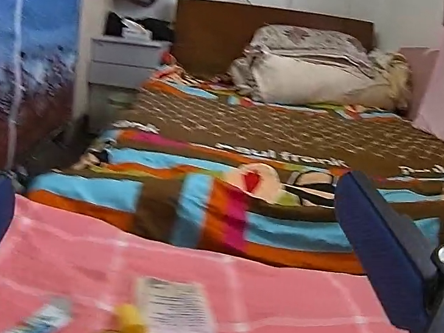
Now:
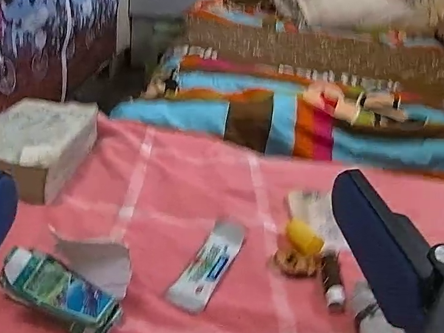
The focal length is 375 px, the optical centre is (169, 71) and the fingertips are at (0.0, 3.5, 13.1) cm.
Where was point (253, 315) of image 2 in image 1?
out of view
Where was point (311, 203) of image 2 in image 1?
[157, 289]
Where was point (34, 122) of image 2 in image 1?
out of view
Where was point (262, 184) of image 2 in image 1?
[118, 267]
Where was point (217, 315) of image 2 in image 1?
out of view
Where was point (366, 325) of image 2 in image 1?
out of view
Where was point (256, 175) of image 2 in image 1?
[117, 257]
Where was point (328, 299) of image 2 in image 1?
out of view
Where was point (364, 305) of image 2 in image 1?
out of view
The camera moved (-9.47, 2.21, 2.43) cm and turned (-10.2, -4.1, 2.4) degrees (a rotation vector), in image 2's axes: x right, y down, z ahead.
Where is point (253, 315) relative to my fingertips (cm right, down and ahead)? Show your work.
Match in image 1: out of view, so can't triangulate
Depth: about 16.9 cm
Right of the camera: about 4.6 cm
Down from the camera: about 13.3 cm
Offset = (right, down, depth) - fingertips = (4.6, 13.3, 16.9) - (0.0, 3.5, 13.1) = (4.6, 9.8, 3.8) cm
Would closing now pinch that exact spot? no
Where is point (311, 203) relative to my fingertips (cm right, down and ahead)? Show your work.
Match in image 1: (157, 289)
Lens distortion: too large to triangulate
Depth: about 26.0 cm
Right of the camera: about 10.9 cm
Down from the camera: about 10.1 cm
Offset = (right, down, depth) - fingertips = (10.9, 10.1, 26.0) - (0.0, 3.5, 13.1) = (10.9, 6.6, 12.9) cm
Would closing now pinch that exact spot? no
